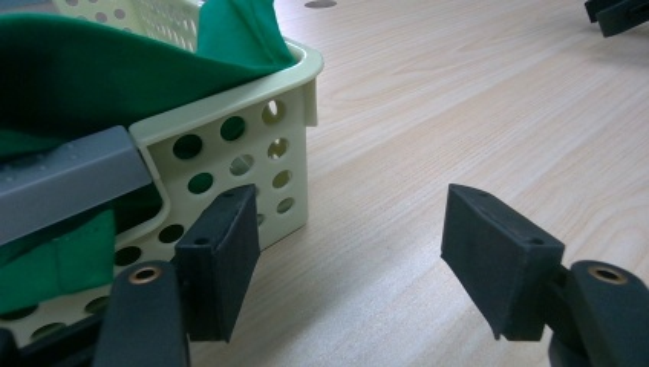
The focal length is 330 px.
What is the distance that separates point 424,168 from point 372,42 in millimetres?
221

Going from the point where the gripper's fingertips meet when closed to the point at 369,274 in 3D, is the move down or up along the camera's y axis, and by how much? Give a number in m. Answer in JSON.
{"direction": "down", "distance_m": 0.032}

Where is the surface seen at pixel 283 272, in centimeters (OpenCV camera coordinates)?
(-1.8, 3.9, 14.6)

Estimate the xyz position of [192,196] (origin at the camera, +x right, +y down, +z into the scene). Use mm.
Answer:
(-44, 4, 110)

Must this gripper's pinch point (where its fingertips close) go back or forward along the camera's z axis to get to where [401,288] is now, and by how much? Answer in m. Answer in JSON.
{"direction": "forward", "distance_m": 0.024}

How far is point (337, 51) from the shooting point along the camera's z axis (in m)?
0.345

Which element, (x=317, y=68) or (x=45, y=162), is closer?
(x=45, y=162)

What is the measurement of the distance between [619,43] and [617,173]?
0.230 meters

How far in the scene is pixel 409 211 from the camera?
170 mm

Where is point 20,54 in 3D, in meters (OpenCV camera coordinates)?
(-0.060, -0.026, 0.065)

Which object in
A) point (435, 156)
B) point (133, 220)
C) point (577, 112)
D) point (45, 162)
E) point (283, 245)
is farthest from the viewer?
point (577, 112)

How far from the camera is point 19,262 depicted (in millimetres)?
81

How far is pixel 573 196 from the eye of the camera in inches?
6.77

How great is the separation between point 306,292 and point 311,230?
0.034m

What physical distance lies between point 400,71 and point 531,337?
0.874 ft

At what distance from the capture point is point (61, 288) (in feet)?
0.284

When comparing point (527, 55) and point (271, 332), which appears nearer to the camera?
point (271, 332)

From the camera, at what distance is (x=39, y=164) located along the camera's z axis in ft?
0.242

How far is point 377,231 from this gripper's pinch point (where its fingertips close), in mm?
52

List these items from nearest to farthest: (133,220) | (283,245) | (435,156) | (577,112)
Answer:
(133,220)
(283,245)
(435,156)
(577,112)

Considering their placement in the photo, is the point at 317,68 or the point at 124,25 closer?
the point at 317,68

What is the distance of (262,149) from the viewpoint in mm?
119

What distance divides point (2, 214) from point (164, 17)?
0.707 ft

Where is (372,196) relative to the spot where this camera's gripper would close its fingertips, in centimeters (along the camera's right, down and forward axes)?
(1.7, -0.1, 6.6)

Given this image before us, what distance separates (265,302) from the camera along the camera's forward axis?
0.136 metres

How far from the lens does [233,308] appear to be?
7.6 cm

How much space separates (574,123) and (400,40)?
19.8 cm
